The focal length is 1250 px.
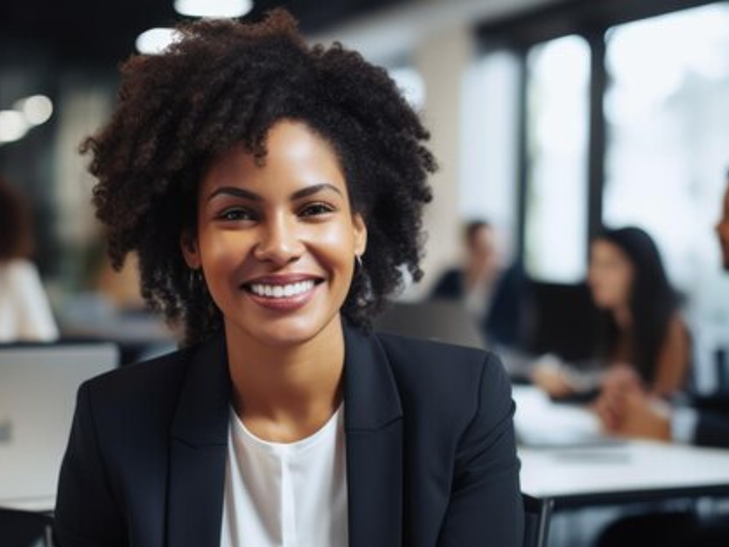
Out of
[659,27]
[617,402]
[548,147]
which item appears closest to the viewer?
[617,402]

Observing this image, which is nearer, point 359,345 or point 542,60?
point 359,345

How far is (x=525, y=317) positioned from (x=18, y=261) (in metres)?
3.58

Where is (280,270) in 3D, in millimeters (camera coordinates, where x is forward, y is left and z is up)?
(1575, 106, 4)

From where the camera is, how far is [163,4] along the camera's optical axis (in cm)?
784

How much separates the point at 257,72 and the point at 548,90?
7.32m

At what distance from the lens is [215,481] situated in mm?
1630

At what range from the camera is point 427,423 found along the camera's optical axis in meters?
1.67

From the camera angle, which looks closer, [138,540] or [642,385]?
[138,540]

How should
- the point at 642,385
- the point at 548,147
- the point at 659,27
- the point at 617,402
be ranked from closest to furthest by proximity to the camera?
the point at 617,402
the point at 642,385
the point at 659,27
the point at 548,147

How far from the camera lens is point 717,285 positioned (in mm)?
6852

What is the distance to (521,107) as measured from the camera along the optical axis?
29.8 ft

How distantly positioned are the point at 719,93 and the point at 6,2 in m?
4.52

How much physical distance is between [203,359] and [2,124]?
819 centimetres

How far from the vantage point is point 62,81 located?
9712 millimetres

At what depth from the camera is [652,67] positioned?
750 cm

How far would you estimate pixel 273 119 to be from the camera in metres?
1.60

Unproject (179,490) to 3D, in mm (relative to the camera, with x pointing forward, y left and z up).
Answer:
(1609, 240, -281)

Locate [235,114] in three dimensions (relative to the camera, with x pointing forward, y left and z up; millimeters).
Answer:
(1577, 164, 202)

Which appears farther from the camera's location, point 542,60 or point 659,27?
point 542,60

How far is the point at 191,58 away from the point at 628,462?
5.81 ft

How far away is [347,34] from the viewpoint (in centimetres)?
982

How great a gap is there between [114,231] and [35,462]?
94 centimetres
